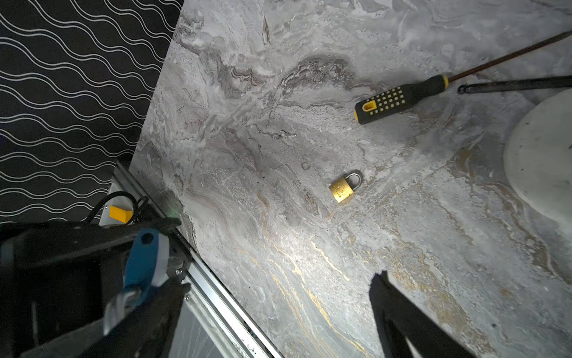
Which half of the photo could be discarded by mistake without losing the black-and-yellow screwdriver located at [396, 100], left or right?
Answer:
left
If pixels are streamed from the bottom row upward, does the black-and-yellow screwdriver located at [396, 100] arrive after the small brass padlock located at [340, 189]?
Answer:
yes
